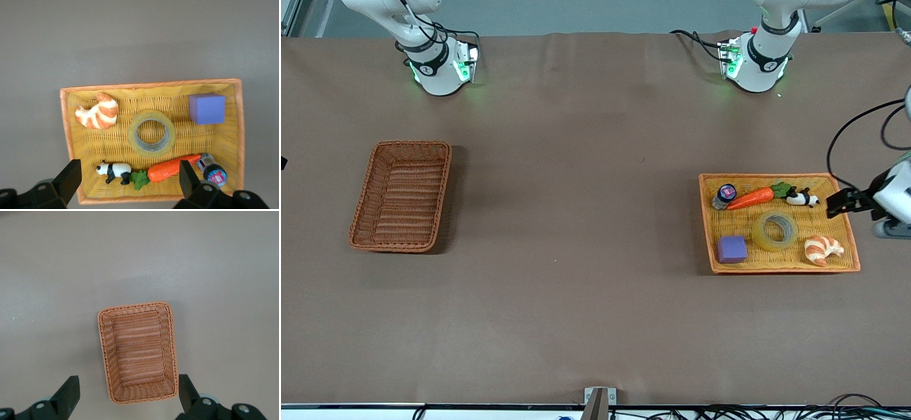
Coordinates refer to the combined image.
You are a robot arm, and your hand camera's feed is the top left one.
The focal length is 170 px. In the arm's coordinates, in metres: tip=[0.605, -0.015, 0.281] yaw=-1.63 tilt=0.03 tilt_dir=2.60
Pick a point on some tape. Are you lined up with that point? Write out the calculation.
Tape: pixel (152, 133)
Spot straight below the gripper: (137, 122)
Gap right in the image ≈ 0.036 m
Gap up in the image ≈ -0.042 m
Image right, in the arm's axes = (cos(yaw), sin(yaw)) = (cos(-1.63), sin(-1.63)) = (-0.059, -0.998)
Image up, in the arm's axes = (-sin(yaw), cos(yaw)) = (0.998, -0.059)
Move = gap right · image right + gap up · image up = 0.036 · (-0.059, -0.998) + (-0.042) · (0.998, -0.059) = (-0.044, -0.033) m
Target = tip + move = (0.605, -0.015) + (-0.044, -0.033) = (0.561, -0.048) m
Distance to move = √((-0.044)² + (-0.033)²) = 0.055 m
Lined up (within 0.02 m)? 0.055 ≥ 0.02, so no
